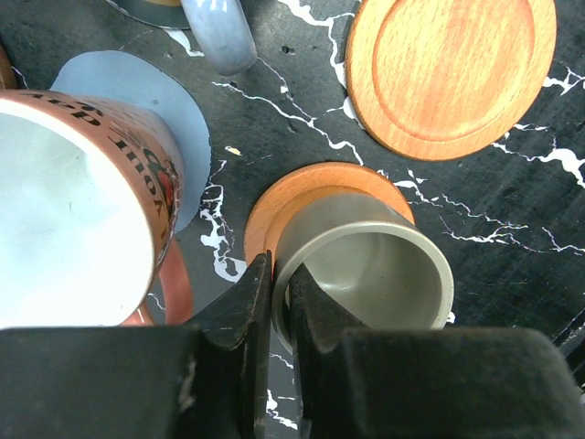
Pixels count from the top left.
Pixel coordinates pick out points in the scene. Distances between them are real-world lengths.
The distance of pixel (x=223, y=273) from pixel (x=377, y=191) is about 3.7in.
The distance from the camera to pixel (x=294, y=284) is 4.5in.
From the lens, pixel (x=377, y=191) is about 6.9in away.
